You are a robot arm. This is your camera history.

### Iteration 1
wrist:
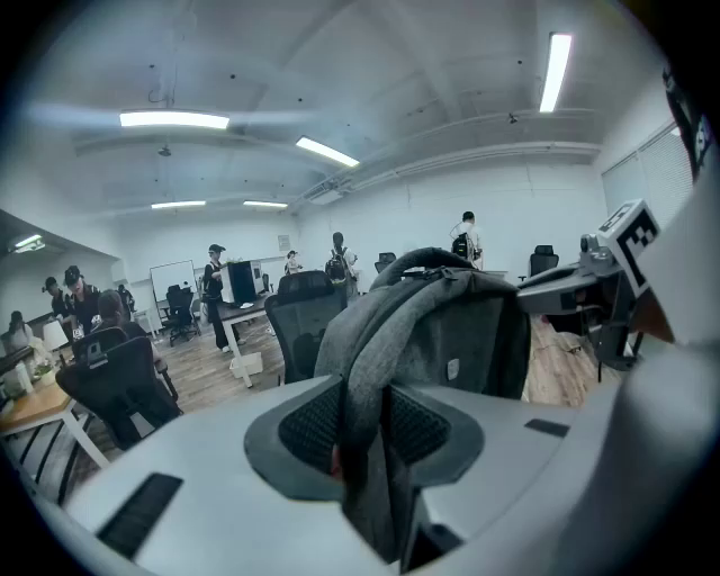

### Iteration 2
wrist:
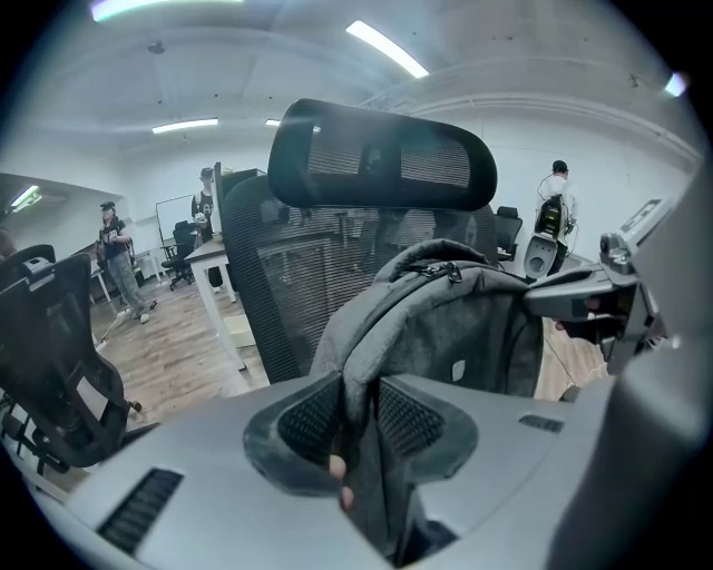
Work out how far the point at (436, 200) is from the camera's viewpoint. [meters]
0.25 metres
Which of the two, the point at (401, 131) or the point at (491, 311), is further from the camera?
the point at (401, 131)
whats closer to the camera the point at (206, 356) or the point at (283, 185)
the point at (283, 185)
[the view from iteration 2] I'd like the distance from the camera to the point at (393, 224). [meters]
0.25 metres
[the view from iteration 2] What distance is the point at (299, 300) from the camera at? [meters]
0.23 metres
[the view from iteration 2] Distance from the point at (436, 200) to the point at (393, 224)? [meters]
0.09 metres
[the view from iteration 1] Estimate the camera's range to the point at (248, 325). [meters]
3.26 metres
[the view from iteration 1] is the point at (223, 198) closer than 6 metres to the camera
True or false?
true
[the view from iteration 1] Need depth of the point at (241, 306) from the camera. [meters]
1.54 metres
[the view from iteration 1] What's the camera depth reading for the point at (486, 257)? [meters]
2.66 metres
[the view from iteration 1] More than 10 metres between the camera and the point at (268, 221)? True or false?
false
